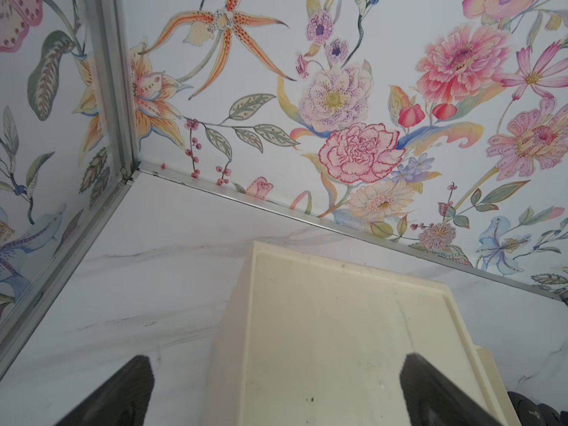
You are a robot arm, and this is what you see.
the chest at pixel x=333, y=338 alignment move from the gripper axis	4 cm right, 6 cm down
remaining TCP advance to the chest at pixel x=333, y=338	6 cm
